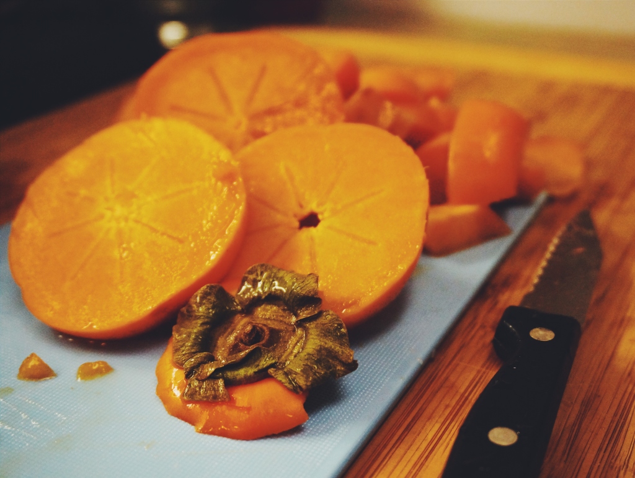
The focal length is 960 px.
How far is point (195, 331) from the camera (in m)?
0.265
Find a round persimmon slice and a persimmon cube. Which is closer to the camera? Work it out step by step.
Round persimmon slice: pixel (128, 229), depth ≈ 29.1 cm
Persimmon cube: pixel (484, 153), depth ≈ 33.5 cm
Compare the depths: 29.1 < 33.5
Closer to the camera: round persimmon slice
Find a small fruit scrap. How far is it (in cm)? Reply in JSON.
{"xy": [252, 355], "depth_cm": 25.9}
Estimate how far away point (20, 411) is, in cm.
26.3
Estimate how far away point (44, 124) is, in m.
0.442
